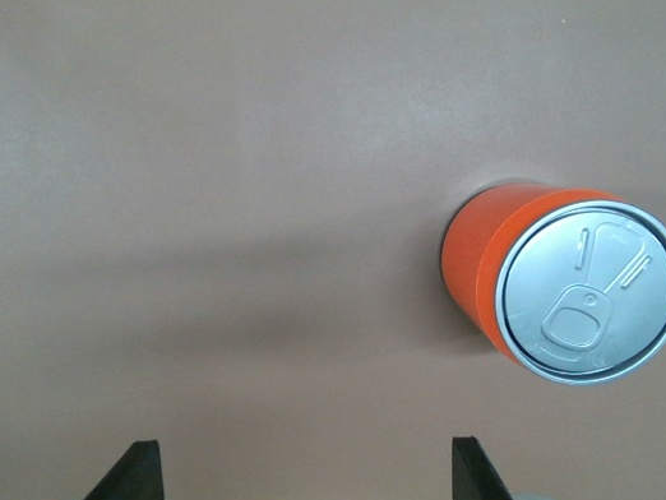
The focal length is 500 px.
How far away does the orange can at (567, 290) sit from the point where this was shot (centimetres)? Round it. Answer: 42 centimetres
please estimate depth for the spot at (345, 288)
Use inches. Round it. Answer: 25 inches
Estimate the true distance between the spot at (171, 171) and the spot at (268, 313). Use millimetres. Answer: 216 millimetres
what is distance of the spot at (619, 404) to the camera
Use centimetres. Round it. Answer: 65 centimetres
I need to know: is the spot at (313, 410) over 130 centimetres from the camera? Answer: Nope
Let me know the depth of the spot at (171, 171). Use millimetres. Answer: 618 millimetres
